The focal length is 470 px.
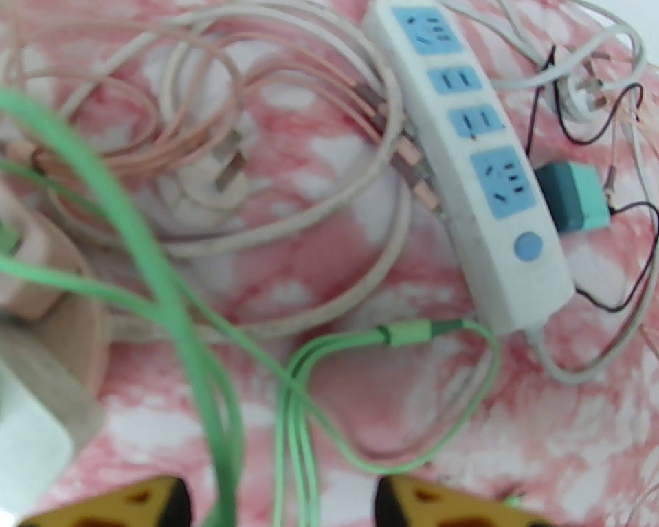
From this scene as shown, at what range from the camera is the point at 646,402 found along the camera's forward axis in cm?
26.4

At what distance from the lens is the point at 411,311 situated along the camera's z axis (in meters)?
0.215

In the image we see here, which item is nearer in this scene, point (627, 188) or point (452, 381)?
point (452, 381)

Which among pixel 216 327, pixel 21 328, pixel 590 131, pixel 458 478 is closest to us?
pixel 21 328

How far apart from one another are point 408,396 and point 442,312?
0.044 m

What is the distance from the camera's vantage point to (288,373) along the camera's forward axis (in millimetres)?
186

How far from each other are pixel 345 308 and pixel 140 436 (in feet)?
0.339

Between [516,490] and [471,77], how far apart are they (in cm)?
22.4

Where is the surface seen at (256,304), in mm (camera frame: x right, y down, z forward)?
(-31, 17, 193)

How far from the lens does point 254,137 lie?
207 mm

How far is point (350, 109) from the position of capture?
21.8 centimetres

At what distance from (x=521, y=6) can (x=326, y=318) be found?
11.75 inches

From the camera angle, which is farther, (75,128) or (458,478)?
(458,478)

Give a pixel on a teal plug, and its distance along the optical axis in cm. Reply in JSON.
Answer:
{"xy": [573, 203], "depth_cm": 22.9}

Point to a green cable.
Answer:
[174,314]

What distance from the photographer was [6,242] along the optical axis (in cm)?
9.4

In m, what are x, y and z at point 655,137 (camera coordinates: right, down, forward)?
(0.311, -0.120, 0.328)

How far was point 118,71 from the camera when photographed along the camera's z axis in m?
0.194

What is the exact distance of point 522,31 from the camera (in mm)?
285
